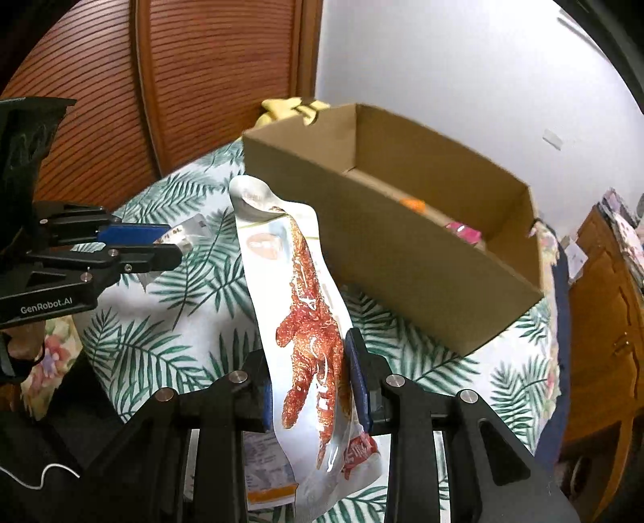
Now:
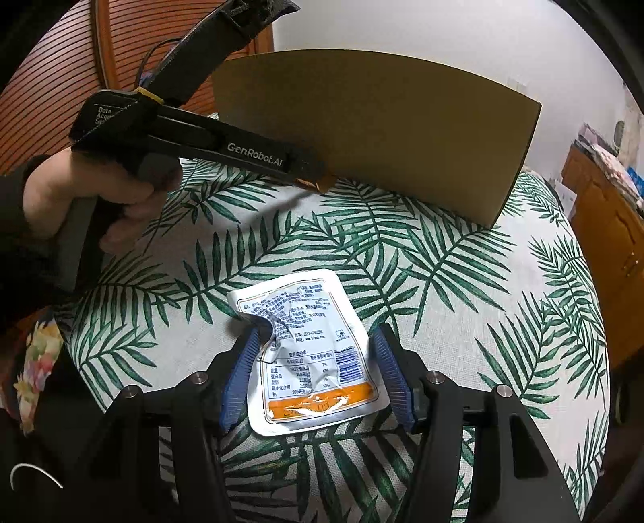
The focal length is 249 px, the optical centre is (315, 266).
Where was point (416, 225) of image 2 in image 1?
[397, 355]
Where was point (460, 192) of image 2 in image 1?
[445, 331]
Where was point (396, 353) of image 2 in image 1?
on the gripper
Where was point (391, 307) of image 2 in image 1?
hidden
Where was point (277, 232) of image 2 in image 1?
hidden
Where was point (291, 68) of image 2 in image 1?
[322, 185]
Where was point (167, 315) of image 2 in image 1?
hidden
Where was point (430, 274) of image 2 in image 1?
hidden
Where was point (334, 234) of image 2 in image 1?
hidden
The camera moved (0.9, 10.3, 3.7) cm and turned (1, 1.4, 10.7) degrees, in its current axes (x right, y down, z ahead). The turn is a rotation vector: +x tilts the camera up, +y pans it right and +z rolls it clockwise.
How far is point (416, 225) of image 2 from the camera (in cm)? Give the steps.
Match in image 1: (397, 355)
Lens distortion: too large to triangulate
Estimated depth ≈ 17.8 cm
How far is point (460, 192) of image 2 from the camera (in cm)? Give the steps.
Match in image 1: (445, 331)
Lens distortion: too large to triangulate
Estimated depth ≈ 17.2 cm
